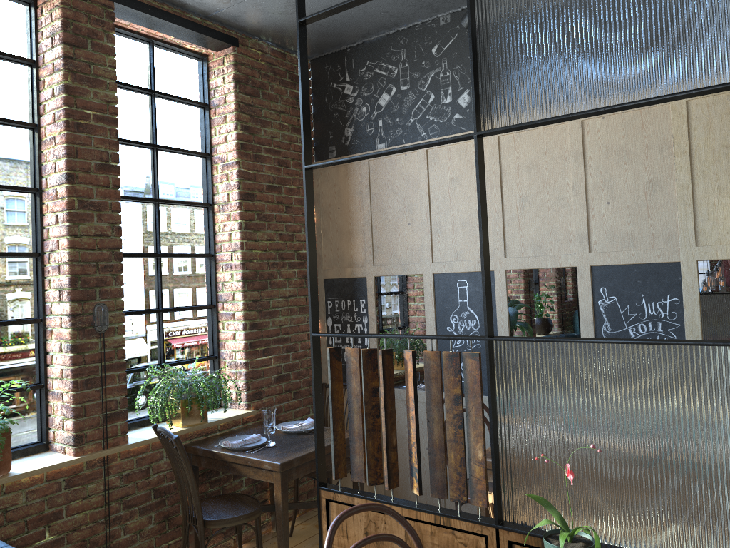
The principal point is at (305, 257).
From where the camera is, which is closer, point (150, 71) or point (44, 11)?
point (44, 11)

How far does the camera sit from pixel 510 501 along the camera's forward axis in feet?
6.57

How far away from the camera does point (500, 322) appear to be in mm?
3805

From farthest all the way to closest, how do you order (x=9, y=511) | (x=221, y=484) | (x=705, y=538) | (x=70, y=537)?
(x=221, y=484)
(x=70, y=537)
(x=9, y=511)
(x=705, y=538)

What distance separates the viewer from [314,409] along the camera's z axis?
2.46 meters

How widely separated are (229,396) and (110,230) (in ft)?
4.19

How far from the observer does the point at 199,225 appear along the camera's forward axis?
13.8 feet

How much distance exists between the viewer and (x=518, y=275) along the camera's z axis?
3744 mm

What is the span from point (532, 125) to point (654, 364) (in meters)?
0.78

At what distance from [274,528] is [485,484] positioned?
245 centimetres

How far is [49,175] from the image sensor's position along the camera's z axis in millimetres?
3288

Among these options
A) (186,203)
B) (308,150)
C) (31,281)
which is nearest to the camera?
(308,150)

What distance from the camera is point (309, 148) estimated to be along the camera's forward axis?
99.6 inches

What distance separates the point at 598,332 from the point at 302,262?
201cm

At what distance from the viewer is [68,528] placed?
306 cm

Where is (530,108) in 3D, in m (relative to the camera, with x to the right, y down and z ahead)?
(0.70, -0.47, 1.97)

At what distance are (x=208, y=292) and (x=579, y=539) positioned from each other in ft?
9.51

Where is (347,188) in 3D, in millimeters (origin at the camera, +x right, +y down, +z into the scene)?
(303, -503, 4532)

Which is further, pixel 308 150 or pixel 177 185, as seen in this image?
pixel 177 185

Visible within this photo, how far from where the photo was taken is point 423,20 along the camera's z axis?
163 inches

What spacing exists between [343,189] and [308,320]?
98cm

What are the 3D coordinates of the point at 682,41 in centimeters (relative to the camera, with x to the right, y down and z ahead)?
(102, -59, 171)

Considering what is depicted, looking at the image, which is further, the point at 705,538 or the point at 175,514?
the point at 175,514
